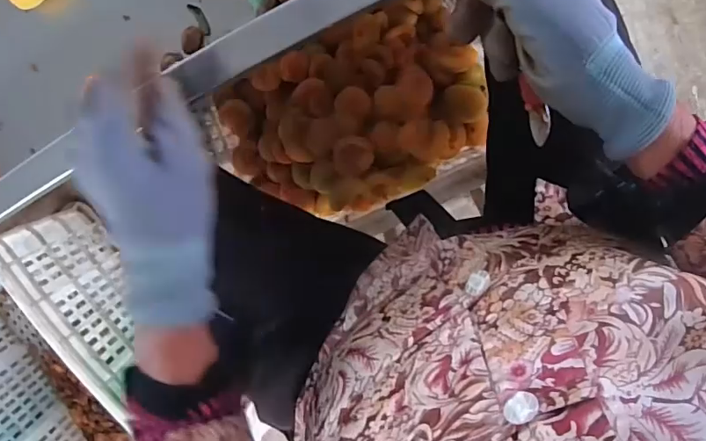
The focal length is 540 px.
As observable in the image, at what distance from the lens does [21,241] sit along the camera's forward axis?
0.650m

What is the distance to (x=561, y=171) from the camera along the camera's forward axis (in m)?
0.332

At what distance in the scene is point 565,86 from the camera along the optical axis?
0.243m

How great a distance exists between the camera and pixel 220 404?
11.68 inches

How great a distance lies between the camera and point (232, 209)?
465 mm

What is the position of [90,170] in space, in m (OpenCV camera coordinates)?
(-0.135, -0.024, 0.256)

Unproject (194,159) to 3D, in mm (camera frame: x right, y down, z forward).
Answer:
(-80, -31, 265)

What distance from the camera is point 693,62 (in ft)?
2.265

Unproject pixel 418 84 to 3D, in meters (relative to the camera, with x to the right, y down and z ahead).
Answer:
(0.067, -0.135, 0.529)

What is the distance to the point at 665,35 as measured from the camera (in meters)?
0.686

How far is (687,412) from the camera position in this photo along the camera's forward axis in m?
0.163

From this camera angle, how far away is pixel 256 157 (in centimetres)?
63.4
